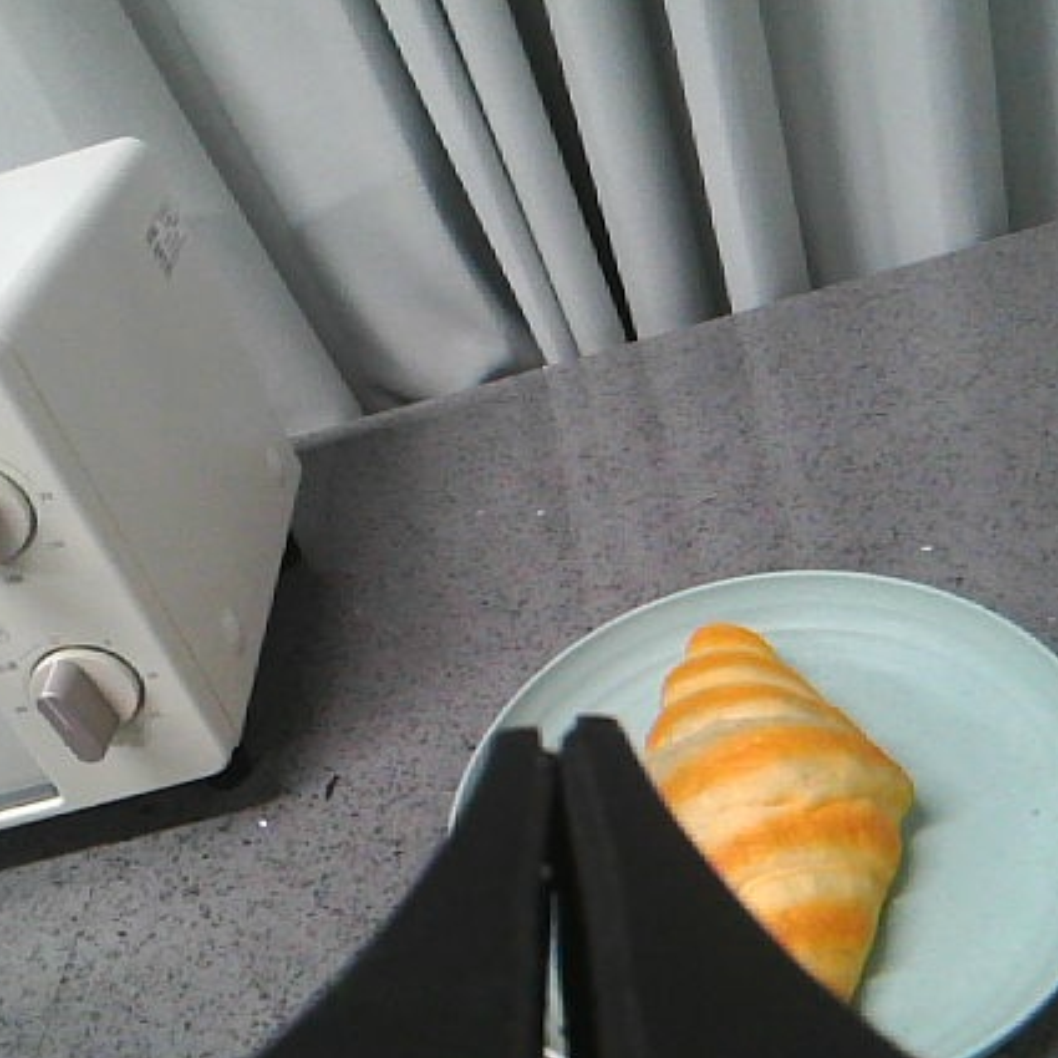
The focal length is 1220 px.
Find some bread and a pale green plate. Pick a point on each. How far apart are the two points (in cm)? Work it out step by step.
Bread: pixel (782, 802), depth: about 33.3 cm
Pale green plate: pixel (1006, 760), depth: about 37.3 cm
Offset across the image: about 7.5 cm
Depth offset = 37.3 - 33.3 = 4.0 cm
Total distance = sqrt(offset across the image^2 + depth offset^2) = sqrt(7.5^2 + 4.0^2) = 8.5 cm
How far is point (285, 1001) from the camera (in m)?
0.381
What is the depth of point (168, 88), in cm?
64.1
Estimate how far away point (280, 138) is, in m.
0.668
